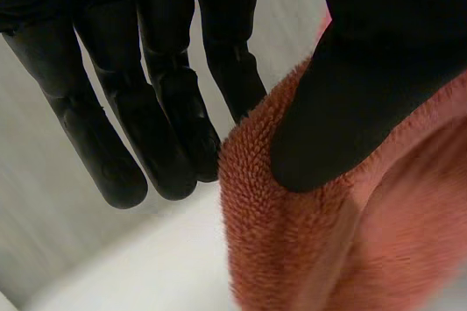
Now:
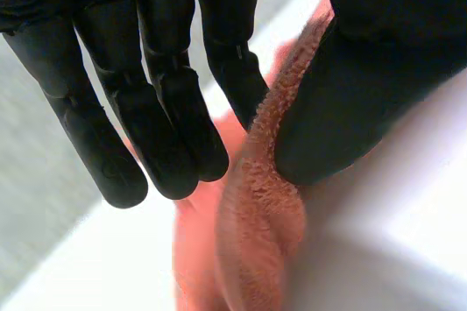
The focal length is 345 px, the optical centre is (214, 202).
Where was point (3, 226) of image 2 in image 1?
[76, 206]
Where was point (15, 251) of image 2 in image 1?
[80, 234]
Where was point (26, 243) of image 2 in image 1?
[93, 228]
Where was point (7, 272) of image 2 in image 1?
[67, 253]
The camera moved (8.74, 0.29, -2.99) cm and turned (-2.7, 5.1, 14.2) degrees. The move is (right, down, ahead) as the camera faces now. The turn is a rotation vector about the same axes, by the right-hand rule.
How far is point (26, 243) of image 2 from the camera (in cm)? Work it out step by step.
Match in image 1: (93, 228)
Lens distortion: small
Corrected for the turn = (93, 228) rotated by (2.7, -5.1, -14.2) degrees = (67, 246)
Shift in x = 67 - 26 = 41 px
Pixels from centre = 67 - 214 = -147 px
Depth = (focal length * move right - pixels from centre * move ahead) / shift = (345 * 8.74 - (-147) * (-2.99)) / 41 = (3015.3 - 439.53) / 41 = 2575.77 / 41 = 62.8 cm
